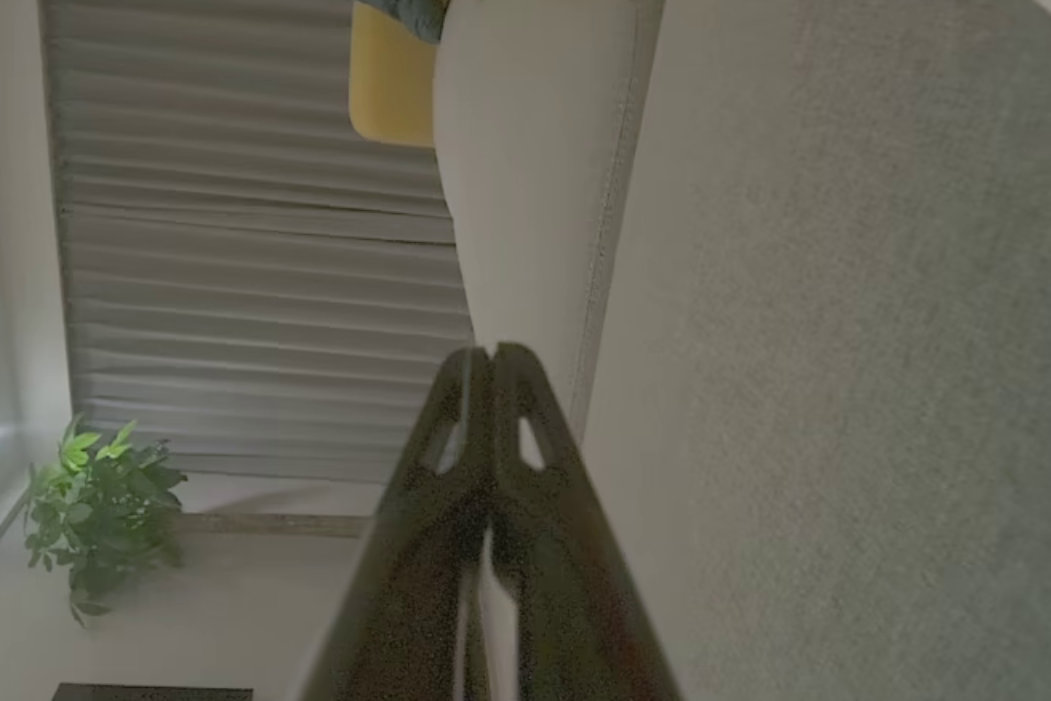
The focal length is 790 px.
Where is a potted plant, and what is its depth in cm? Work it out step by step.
Location: (99, 509)
Endpoints: (59, 444), (142, 572)
Span in pixels = √((142 − 59)² + (572 − 444)²) = 153 px
Actual span ≈ 68.8 cm
Depth = focal length × actual span / span in pixels = 790 × 68.8 / 153 = 355.2 cm
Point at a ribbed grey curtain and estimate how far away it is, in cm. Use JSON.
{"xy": [243, 196], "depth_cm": 378.7}
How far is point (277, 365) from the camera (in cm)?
411.6
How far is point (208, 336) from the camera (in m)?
4.023
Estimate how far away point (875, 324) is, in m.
0.189
